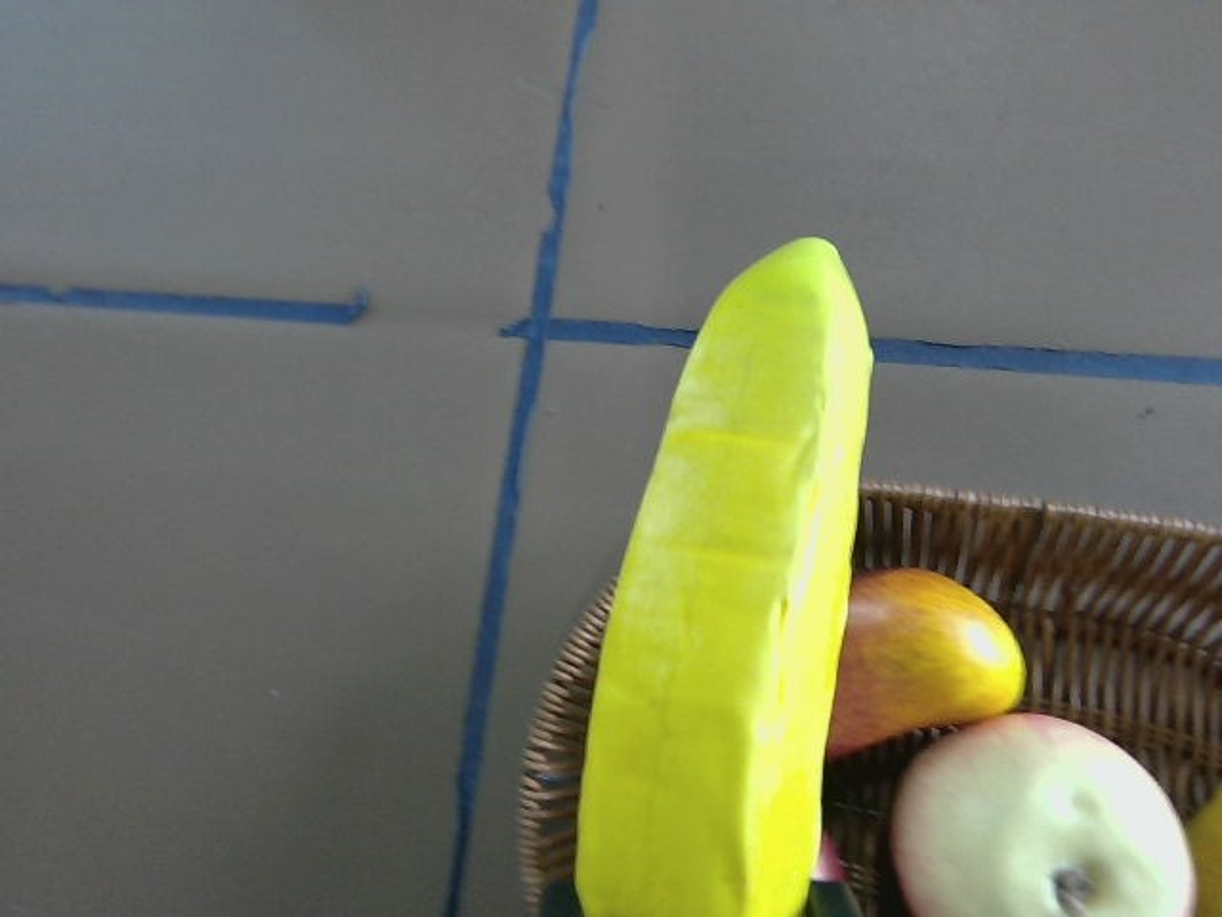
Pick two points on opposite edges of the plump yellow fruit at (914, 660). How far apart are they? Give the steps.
Physical size ≈ 5.0 cm
Edge pixels: (891, 570), (931, 725)
Size in the image = √((931 − 891)² + (725 − 570)²) = 160 px
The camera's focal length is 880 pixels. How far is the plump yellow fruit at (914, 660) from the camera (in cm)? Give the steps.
Distance from the camera = focal length × physical size / size in the image = 880 × 5.0 / 160 = 27.5 cm
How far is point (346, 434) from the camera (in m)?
0.404
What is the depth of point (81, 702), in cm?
41.2
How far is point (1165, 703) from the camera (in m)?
0.304
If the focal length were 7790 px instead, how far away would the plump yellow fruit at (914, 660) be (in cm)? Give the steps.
Distance from the camera = focal length × physical size / size in the image = 7790 × 5.0 / 160 = 243.4 cm
